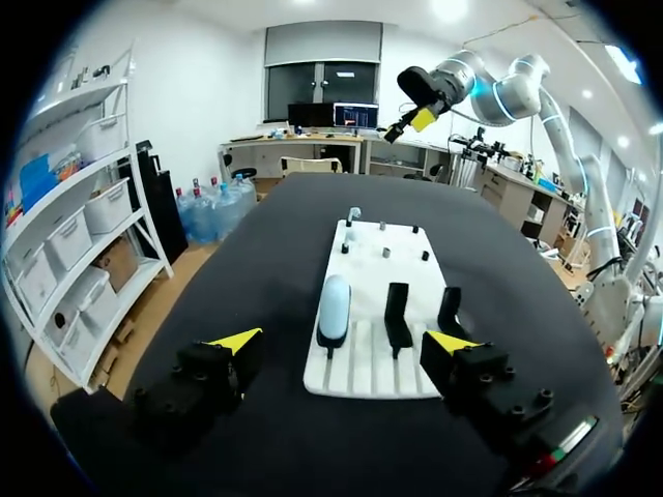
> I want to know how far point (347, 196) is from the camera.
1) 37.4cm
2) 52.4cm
2
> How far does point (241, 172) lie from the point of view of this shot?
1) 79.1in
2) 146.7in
1
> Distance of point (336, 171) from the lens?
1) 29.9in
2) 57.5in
2
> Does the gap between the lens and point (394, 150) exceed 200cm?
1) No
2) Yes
2
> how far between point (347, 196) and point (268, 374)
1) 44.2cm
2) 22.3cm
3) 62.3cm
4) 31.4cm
1
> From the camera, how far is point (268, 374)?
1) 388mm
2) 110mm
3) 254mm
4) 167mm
4
